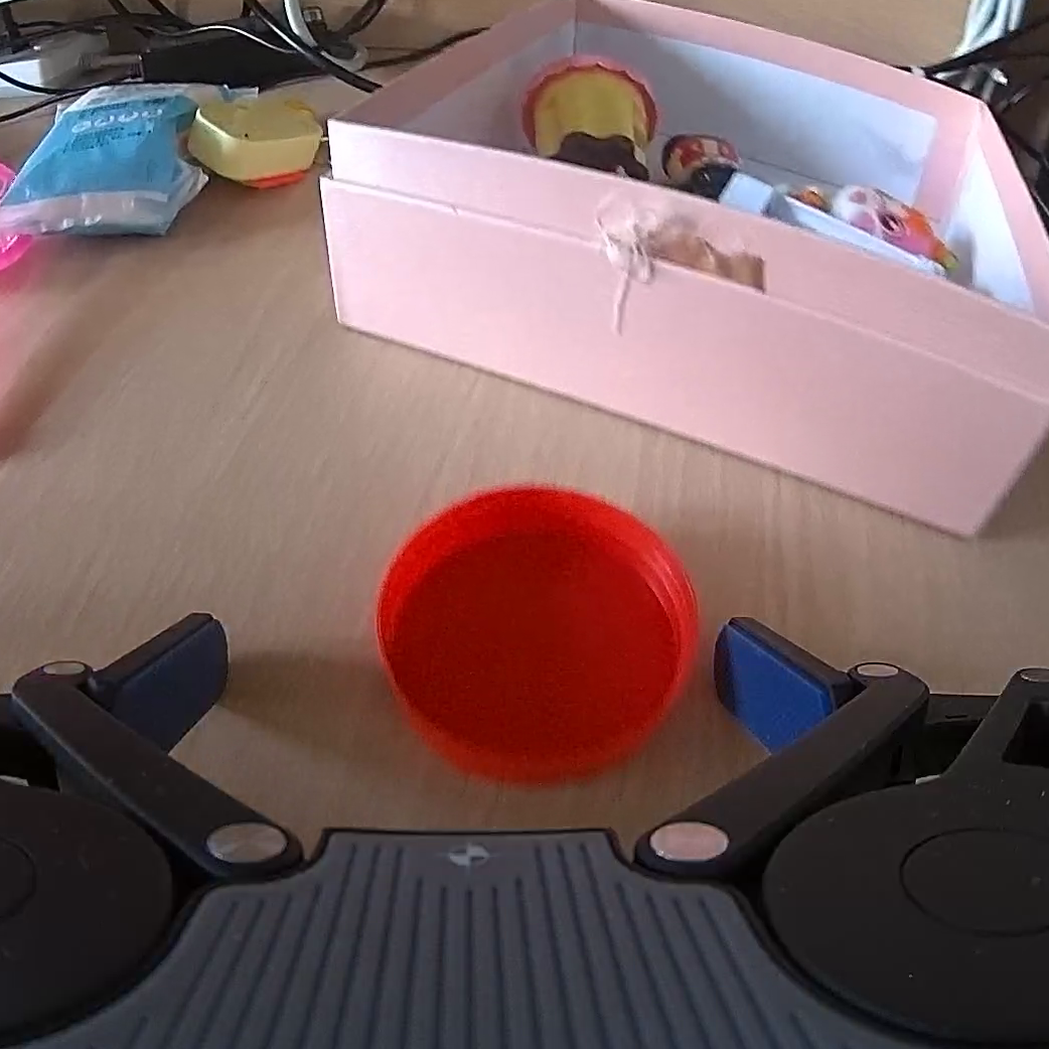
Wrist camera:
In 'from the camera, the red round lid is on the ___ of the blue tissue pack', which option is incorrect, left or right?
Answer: left
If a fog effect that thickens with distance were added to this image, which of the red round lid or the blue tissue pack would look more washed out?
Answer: the blue tissue pack
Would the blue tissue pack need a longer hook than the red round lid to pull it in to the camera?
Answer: yes
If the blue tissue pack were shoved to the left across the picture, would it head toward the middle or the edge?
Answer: the edge
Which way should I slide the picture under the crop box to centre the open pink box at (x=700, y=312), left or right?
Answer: left
